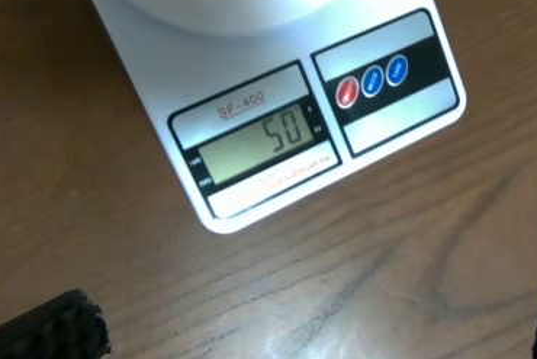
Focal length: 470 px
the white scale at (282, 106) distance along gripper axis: 14.1 centimeters
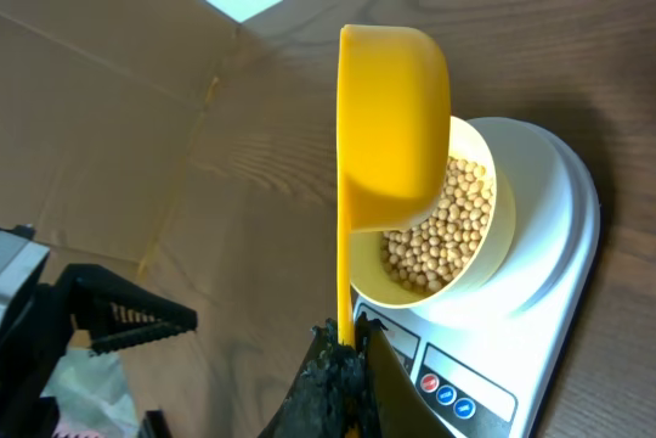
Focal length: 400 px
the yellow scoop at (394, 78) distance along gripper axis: 3.6 centimeters
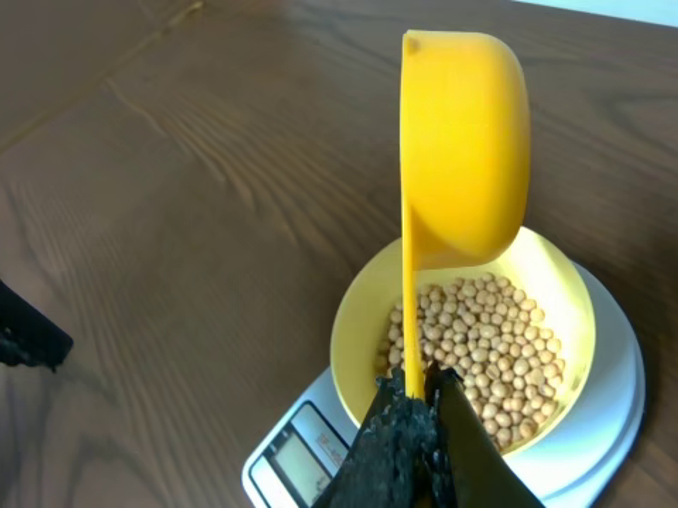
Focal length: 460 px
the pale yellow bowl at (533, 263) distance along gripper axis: 12.5 centimeters
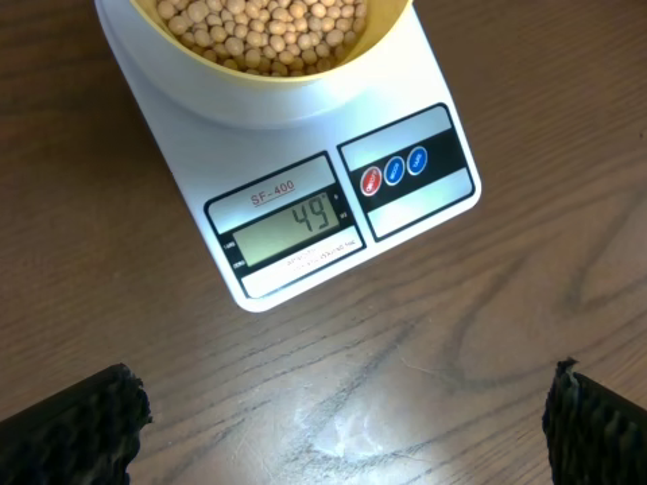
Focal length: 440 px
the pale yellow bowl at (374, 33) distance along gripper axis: 13.1 centimeters
